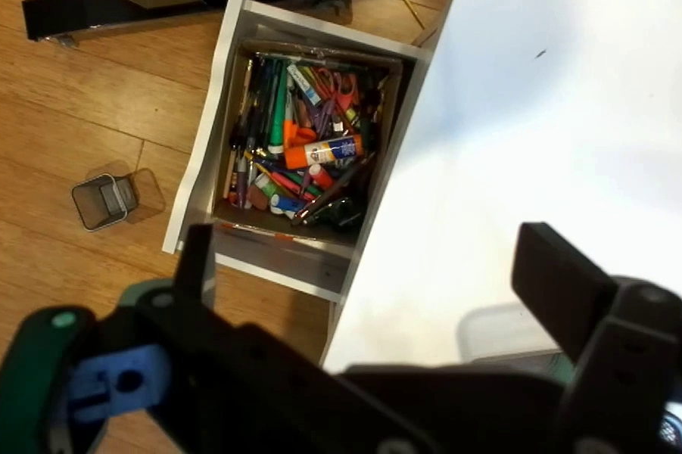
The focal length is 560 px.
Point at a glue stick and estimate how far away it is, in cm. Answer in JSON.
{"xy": [324, 151], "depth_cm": 73.1}
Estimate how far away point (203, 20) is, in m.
1.128
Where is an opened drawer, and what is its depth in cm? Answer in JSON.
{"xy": [203, 121], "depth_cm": 69.4}
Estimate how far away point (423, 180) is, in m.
0.382
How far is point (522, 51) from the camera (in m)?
0.358
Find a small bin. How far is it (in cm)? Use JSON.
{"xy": [100, 202], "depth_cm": 116.0}
